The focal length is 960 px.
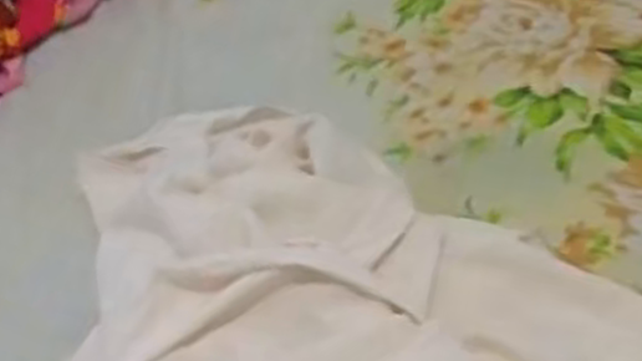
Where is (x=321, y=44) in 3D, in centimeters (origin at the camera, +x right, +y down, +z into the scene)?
(0.1, -14.9, 105.0)

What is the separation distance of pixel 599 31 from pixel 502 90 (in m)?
0.166

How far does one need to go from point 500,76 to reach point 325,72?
181 millimetres

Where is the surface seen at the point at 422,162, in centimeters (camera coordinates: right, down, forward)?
(9.4, -1.7, 89.8)

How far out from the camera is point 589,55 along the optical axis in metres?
1.013

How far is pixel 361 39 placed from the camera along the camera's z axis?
3.425 ft

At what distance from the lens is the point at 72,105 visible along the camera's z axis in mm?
958

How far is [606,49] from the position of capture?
1.026 metres

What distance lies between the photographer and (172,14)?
43.61 inches

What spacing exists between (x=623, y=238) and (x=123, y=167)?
1.435 ft

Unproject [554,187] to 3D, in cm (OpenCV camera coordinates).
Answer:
(20.7, 0.6, 85.6)

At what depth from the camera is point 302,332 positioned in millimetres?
570

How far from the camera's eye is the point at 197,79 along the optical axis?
39.35 inches

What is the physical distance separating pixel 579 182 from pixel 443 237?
8.45 inches

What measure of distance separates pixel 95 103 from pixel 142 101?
4.7 cm

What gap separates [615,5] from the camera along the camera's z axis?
1.084m

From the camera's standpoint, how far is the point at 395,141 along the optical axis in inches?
36.38
